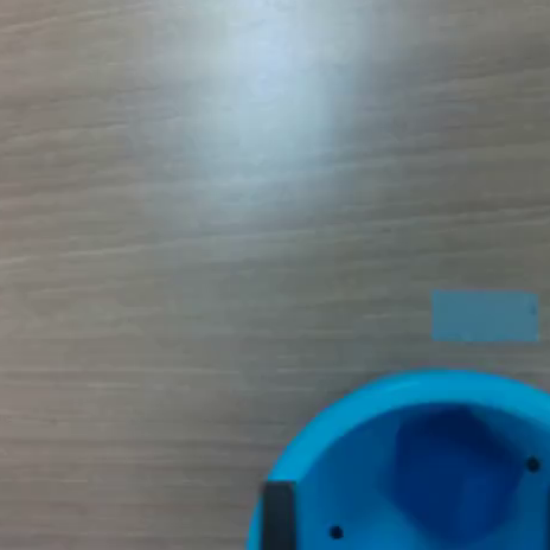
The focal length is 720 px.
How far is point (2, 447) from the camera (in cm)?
26.4
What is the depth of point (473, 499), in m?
0.219
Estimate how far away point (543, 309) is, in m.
0.240
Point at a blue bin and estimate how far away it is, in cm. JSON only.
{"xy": [434, 460], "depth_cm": 22.5}
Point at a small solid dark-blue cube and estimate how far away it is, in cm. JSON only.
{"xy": [458, 473], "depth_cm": 22.1}
